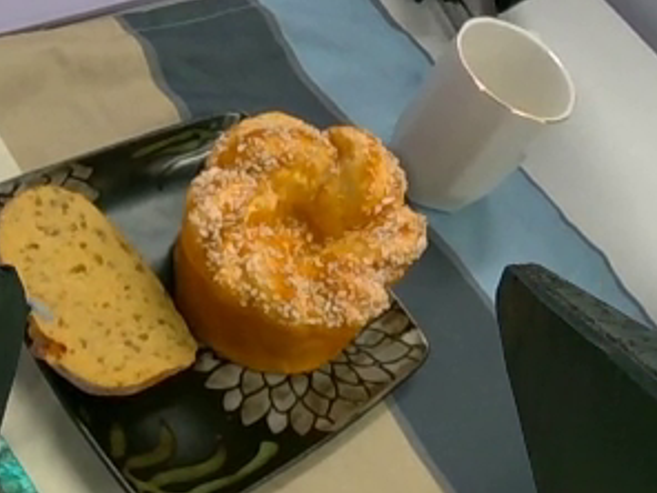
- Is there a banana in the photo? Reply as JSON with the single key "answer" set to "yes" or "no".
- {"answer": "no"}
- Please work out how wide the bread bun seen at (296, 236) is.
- 109 millimetres.
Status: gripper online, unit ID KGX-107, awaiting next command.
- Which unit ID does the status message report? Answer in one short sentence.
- The unit ID is KGX-107.
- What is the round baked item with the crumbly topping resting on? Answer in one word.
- Plate
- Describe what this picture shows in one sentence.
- A sugar-topped bun and a slice of bread sit on a dark floral plate beside a white cup, with dark gripper fingers at the edges of the view.
